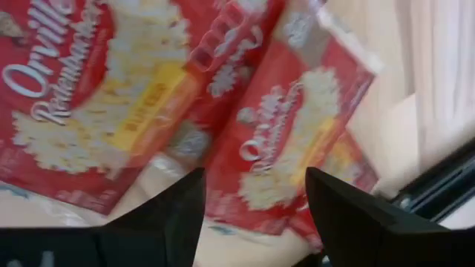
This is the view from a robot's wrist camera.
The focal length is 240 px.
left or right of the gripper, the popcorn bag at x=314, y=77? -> right
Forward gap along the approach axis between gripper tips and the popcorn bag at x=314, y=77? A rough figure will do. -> approx. 0.07 metres
